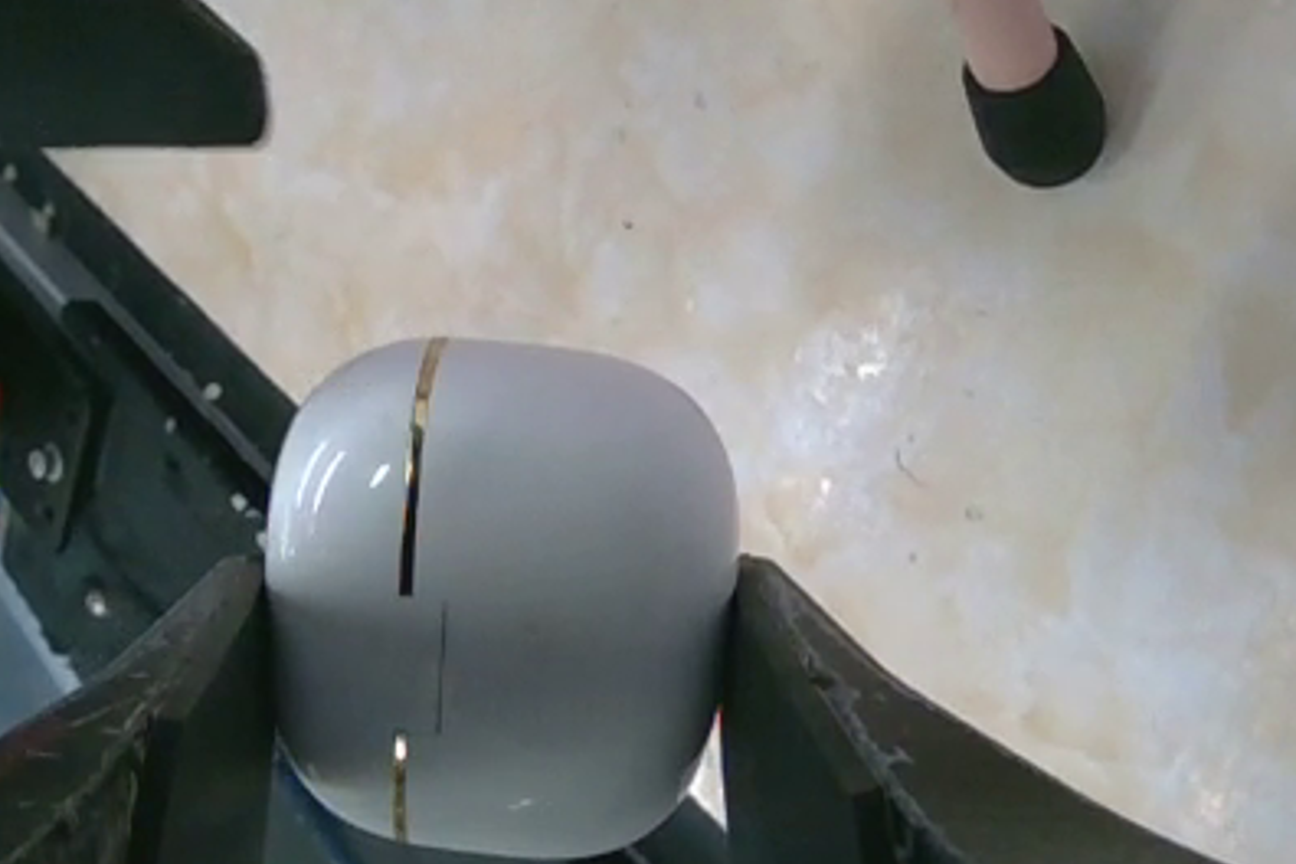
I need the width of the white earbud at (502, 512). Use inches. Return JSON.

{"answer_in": 1.6}

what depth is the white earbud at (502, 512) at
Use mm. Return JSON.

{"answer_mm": 124}

